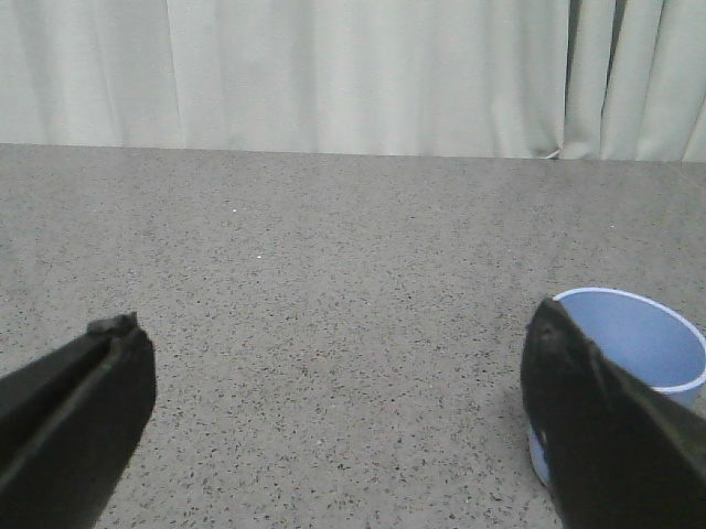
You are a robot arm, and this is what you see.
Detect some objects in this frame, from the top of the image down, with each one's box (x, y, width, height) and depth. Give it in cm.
1. white curtain: [0, 0, 706, 161]; 71.2 cm
2. blue cup: [528, 288, 178, 198]; 30.3 cm

